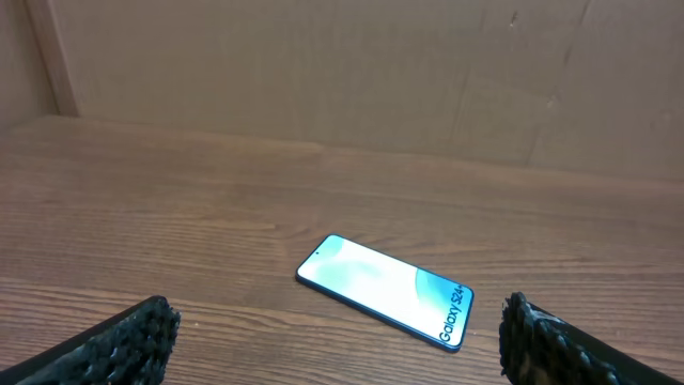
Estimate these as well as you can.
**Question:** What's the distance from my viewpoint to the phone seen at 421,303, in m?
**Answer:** approximately 0.311 m

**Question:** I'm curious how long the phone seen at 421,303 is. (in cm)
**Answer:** approximately 15.7 cm

